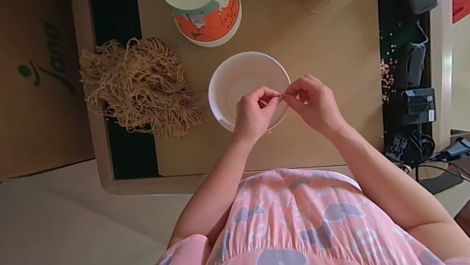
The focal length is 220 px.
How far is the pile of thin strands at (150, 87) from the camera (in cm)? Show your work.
Edges: (85, 98), (192, 98)
Actual span ≈ 27.0 cm
Span in the image = 192 - 85 = 107 px
Depth = focal length · actual span / span in the image = 220 · 27.0 / 107 = 55.5 cm
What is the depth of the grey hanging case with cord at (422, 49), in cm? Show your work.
Edges: (419, 21), (409, 87)
Actual span ≈ 15.3 cm
Span in the image = √((419 - 409)² + (87 - 21)²) = 67 px
Depth = focal length · actual span / span in the image = 220 · 15.3 / 67 = 50.2 cm
